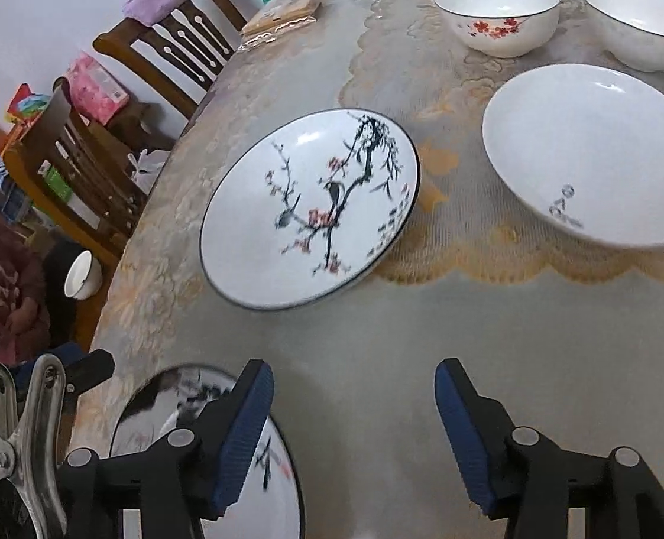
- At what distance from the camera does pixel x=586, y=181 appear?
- The camera is 19.6 cm from pixel x=586, y=181.
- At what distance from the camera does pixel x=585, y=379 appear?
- The camera is 15.4 cm from pixel x=585, y=379.
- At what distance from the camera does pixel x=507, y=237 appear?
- The camera is 21.0 cm from pixel x=507, y=237.
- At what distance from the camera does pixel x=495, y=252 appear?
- The camera is 21.0 cm from pixel x=495, y=252.
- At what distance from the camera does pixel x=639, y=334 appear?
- The camera is 14.8 cm from pixel x=639, y=334.
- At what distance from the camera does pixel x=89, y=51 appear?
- The camera is 116.1 cm from pixel x=89, y=51.
